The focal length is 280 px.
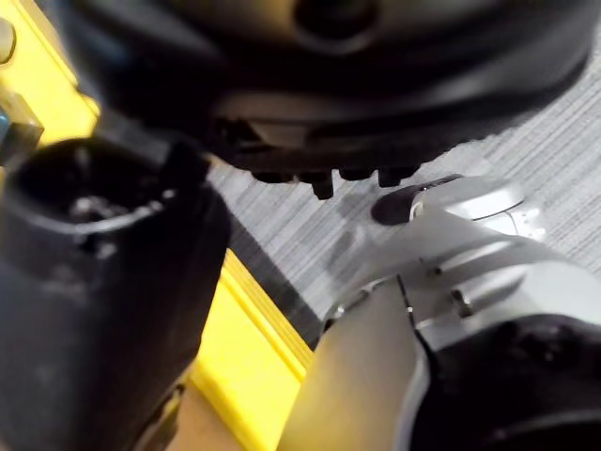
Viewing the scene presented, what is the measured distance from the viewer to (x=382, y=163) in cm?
7.6

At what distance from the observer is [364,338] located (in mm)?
69

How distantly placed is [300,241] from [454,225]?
543mm

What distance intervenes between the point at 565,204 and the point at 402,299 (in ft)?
2.01

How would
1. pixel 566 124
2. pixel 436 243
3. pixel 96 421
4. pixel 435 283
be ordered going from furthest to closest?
1. pixel 566 124
2. pixel 436 243
3. pixel 435 283
4. pixel 96 421

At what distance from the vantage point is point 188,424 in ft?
1.50

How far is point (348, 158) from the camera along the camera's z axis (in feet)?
0.23

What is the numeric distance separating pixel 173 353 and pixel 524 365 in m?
0.07

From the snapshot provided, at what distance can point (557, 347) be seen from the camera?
6.0cm

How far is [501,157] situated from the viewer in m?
0.53

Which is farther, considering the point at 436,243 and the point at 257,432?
the point at 257,432

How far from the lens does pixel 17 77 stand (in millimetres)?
578

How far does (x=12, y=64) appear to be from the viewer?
1.899 feet

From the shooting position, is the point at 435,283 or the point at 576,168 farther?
the point at 576,168

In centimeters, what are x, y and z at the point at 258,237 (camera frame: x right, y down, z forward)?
(-12.0, 1.6, 71.3)

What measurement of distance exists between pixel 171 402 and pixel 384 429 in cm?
4.9

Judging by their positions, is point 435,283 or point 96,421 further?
point 435,283

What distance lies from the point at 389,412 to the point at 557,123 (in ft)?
2.10

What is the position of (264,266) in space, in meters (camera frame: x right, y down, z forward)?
(-0.107, 0.090, 0.719)

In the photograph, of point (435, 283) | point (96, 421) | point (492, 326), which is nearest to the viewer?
point (96, 421)

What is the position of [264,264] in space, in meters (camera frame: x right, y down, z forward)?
(-0.107, 0.085, 0.719)

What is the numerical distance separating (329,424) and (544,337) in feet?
0.17

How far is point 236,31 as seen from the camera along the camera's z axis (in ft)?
0.14
